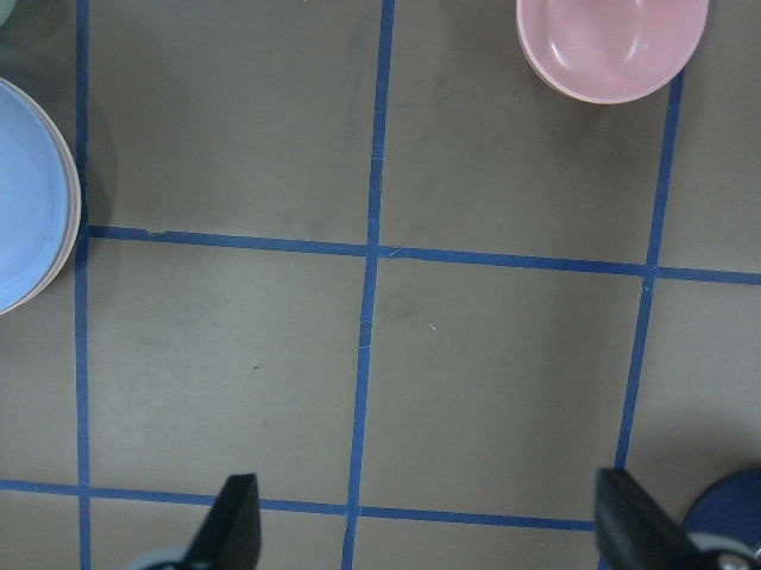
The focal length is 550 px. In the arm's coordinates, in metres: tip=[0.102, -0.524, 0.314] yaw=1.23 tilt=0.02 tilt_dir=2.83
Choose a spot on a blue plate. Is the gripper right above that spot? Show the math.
Blue plate: at (36, 198)
Spot straight below the gripper: (398, 318)
Offset right in the picture: about -0.293 m
Offset up in the picture: about 0.108 m
Picture right, in the arm's axes = (cos(yaw), sin(yaw)) = (cos(1.23), sin(1.23)) = (0.334, 0.942)
Picture up, in the arm's axes = (-sin(yaw), cos(yaw)) = (-0.942, 0.334)
Move = offset right * picture right + offset up * picture up = -0.293 * (0.334, 0.942) + 0.108 * (-0.942, 0.334) = (-0.200, -0.240) m
New position = tip + move = (0.102, -0.524) + (-0.200, -0.240) = (-0.098, -0.764) m
Length of the move = sqrt((-0.200)^2 + (-0.240)^2) = 0.312 m
Lined up (within 0.02 m)? 0.312 >= 0.02, so no
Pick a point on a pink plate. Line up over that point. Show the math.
Pink plate: at (601, 50)
Spot straight below the gripper: (398, 318)
Offset right in the picture: about 0.162 m
Offset up in the picture: about 0.212 m
Picture right, in the arm's axes = (cos(yaw), sin(yaw)) = (cos(1.23), sin(1.23)) = (0.334, 0.942)
Picture up, in the arm's axes = (-sin(yaw), cos(yaw)) = (-0.942, 0.334)
Move = offset right * picture right + offset up * picture up = 0.162 * (0.334, 0.942) + 0.212 * (-0.942, 0.334) = (-0.146, 0.223) m
New position = tip + move = (0.102, -0.524) + (-0.146, 0.223) = (-0.044, -0.301) m
Length of the move = sqrt((-0.146)^2 + 0.223^2) = 0.267 m
Already lined up (within 0.02 m)? 0.267 >= 0.02, so no
